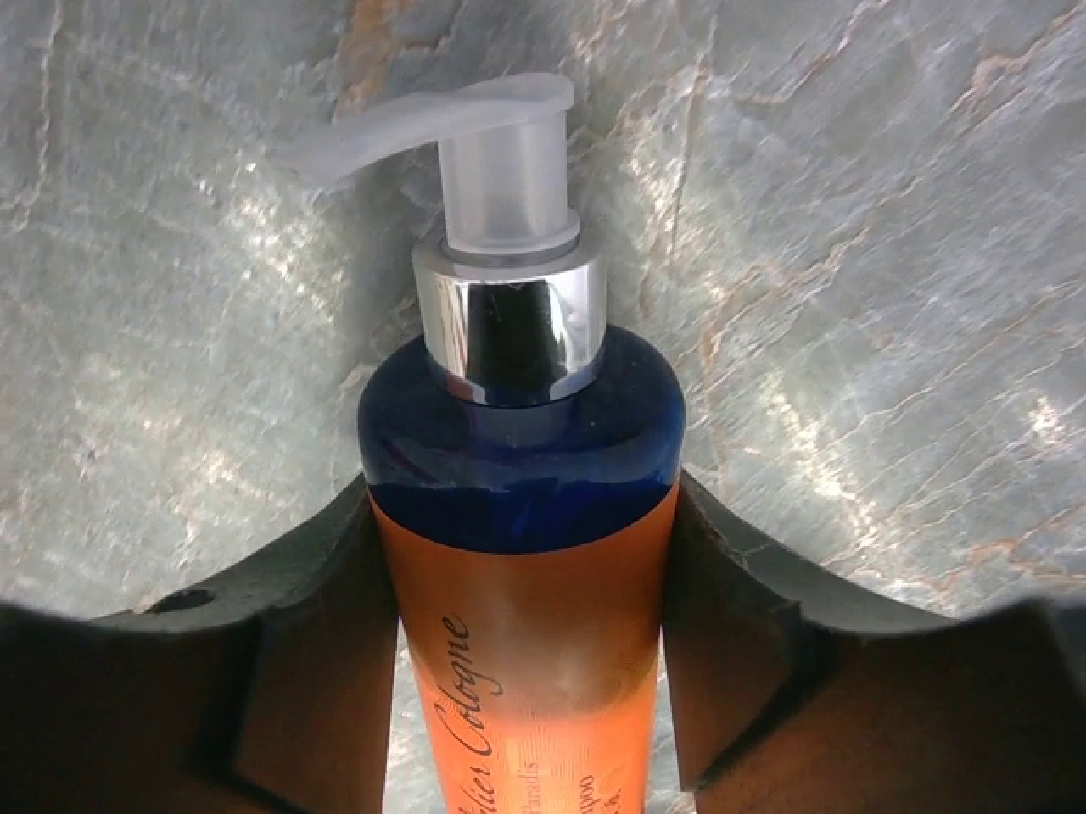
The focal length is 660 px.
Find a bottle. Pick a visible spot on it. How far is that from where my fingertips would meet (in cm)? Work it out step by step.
Where the fingertips would meet: at (534, 484), depth ≈ 14.9 cm
Bottle: at (521, 428), depth ≈ 9.5 cm
Ahead = object depth − fingertip depth = 9.5 − 14.9 = -5.4 cm
Right of the fingertips ≈ -0.1 cm
Down from the fingertips ≈ -1.4 cm
Total distance = √(ahead² + right² + down²) = √((-5.4)² + (-0.1)² + (-1.4)²) = 5.6 cm
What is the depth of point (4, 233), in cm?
11.7
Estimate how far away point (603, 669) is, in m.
0.115
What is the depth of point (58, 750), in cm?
4.5
